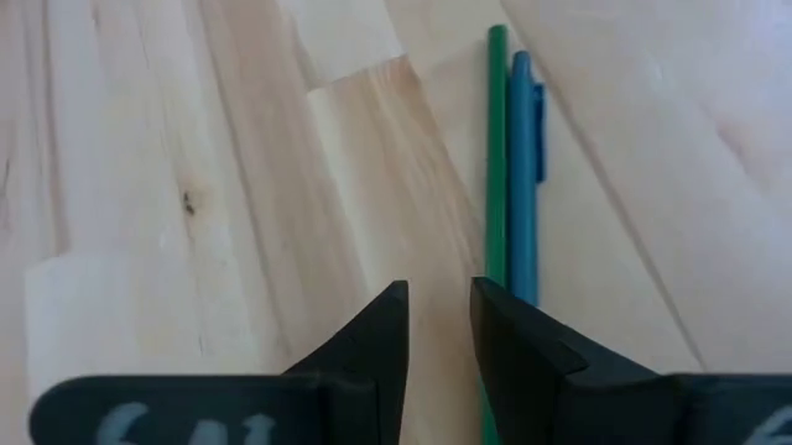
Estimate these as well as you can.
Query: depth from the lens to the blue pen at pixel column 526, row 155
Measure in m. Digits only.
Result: 0.135
